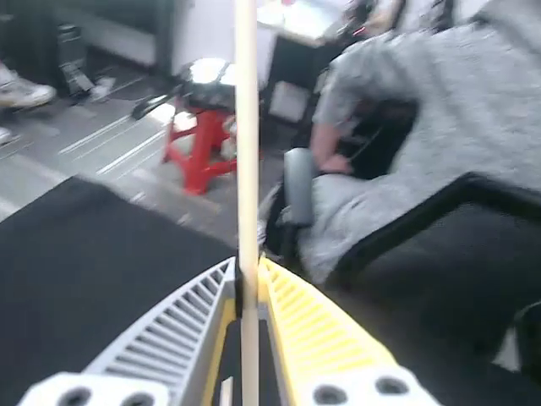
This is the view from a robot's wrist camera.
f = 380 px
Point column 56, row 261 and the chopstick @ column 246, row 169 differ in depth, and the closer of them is the chopstick @ column 246, row 169.
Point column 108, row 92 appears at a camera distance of 229.5cm.
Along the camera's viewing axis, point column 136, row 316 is 46.3cm out.
